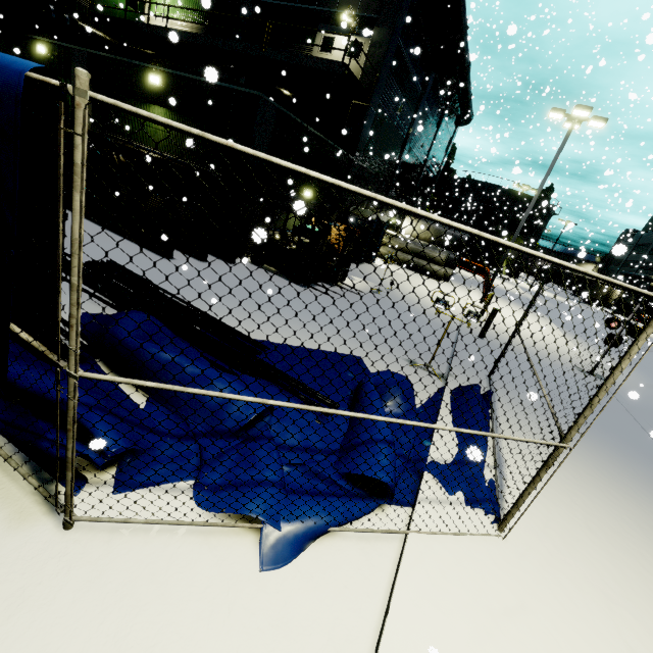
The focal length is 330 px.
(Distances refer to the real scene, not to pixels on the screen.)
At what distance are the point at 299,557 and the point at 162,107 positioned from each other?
14.1 metres

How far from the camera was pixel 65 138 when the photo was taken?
1.79m

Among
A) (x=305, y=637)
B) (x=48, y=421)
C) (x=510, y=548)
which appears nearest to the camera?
(x=305, y=637)

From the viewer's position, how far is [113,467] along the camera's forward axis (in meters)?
3.26

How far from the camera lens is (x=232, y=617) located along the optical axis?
2475 millimetres

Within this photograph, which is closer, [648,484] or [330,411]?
[330,411]

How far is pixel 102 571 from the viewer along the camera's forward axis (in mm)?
2486

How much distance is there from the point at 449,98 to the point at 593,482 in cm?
3204

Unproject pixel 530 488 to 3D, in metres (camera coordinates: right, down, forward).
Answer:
(2.24, 1.78, 3.60)

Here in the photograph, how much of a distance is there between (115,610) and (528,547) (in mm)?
4135

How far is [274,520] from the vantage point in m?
3.05

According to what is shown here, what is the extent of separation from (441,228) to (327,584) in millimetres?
29105

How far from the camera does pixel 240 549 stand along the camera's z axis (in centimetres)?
293

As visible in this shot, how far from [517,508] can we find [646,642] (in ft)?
4.85

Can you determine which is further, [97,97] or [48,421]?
[48,421]

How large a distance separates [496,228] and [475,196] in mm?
6006

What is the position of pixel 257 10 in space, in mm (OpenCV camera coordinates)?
(-2343, -10745, 11109)

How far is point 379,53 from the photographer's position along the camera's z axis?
15227 mm

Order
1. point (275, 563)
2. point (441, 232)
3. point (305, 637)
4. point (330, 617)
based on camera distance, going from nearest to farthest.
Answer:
point (305, 637) < point (330, 617) < point (275, 563) < point (441, 232)

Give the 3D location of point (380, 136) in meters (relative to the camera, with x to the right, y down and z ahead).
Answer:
(3.11, -11.05, 18.95)

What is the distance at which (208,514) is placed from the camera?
3133 millimetres

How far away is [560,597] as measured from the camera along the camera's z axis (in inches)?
130

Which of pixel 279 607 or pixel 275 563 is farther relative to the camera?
pixel 275 563
